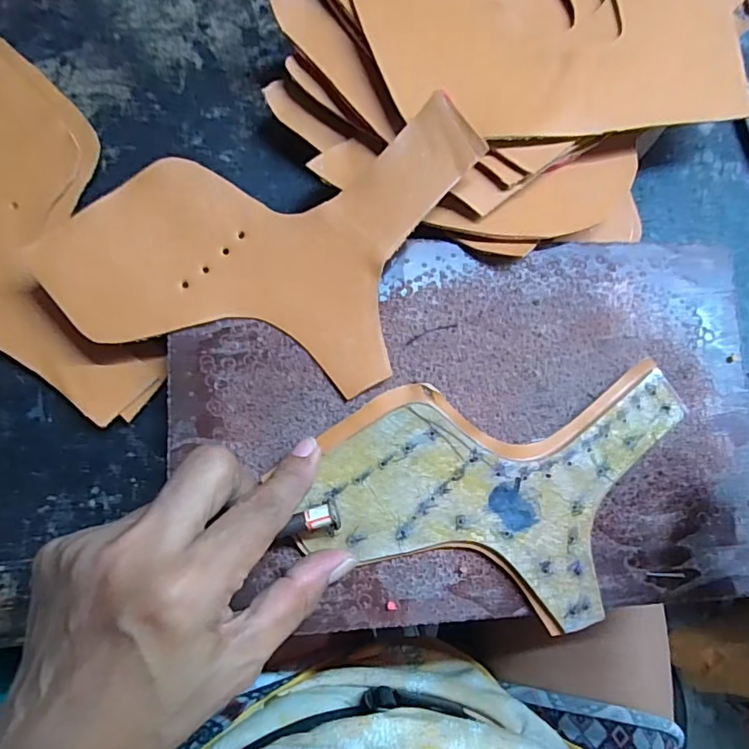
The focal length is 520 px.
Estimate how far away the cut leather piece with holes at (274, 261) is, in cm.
22.8
